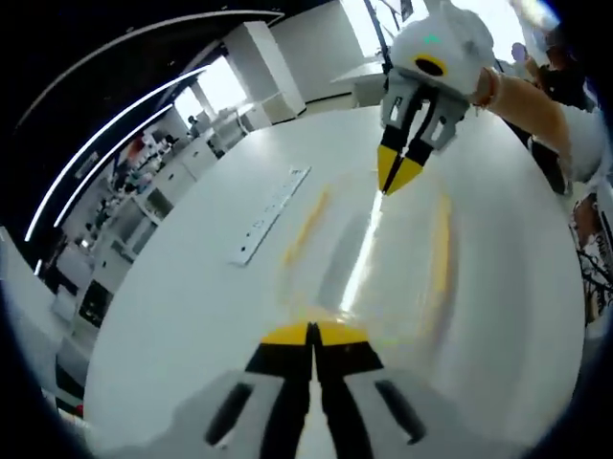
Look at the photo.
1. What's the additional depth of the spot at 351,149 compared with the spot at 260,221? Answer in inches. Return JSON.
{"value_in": 3}
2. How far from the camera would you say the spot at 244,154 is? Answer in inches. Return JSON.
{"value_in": 30}
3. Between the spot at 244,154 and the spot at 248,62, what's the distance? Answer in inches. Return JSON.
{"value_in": 172}
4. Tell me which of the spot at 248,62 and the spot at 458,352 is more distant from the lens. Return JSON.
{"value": "spot at 248,62"}
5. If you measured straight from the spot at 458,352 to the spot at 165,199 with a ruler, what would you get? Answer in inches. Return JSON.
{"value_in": 95}
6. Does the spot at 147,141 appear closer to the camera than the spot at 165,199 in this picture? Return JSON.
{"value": false}
